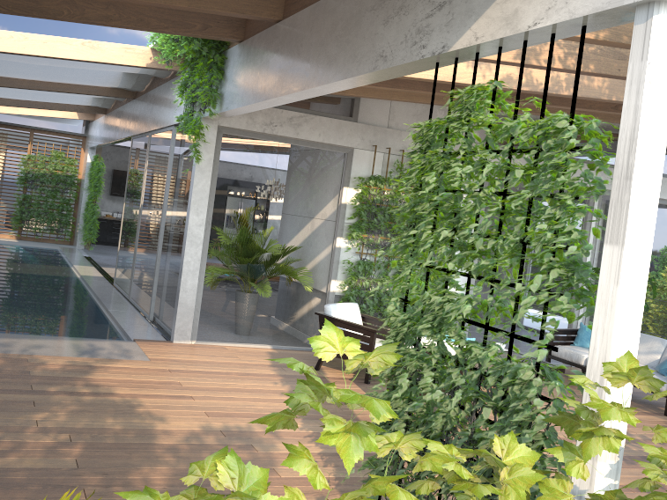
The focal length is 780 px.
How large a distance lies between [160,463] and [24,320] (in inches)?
217

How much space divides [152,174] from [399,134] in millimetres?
3916

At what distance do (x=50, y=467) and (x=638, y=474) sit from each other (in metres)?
4.56

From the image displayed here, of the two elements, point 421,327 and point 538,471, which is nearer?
point 538,471

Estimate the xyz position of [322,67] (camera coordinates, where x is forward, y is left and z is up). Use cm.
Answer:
(581, 9, 137)

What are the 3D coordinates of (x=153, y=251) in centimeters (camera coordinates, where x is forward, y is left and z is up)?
(1102, 256, -2)

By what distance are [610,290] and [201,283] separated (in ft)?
22.5

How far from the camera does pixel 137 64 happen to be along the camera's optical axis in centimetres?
1006

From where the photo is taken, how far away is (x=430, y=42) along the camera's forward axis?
4363mm

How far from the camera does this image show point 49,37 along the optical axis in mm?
9591

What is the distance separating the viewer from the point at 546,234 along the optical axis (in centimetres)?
334

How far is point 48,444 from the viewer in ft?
17.0

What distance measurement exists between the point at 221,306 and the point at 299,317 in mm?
1038

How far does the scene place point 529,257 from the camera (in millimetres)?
3547

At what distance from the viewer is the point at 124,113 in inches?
593

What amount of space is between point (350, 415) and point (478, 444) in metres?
3.42

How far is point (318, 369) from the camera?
8.85 m

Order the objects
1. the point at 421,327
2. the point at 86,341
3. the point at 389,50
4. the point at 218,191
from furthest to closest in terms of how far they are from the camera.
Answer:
the point at 218,191
the point at 86,341
the point at 389,50
the point at 421,327

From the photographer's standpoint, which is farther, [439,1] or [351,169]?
[351,169]

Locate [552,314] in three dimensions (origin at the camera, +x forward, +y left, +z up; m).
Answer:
(3.28, -0.90, -0.27)

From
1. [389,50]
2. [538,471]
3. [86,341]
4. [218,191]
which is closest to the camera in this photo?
[538,471]

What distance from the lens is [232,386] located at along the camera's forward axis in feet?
24.6

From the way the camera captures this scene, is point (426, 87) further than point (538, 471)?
Yes
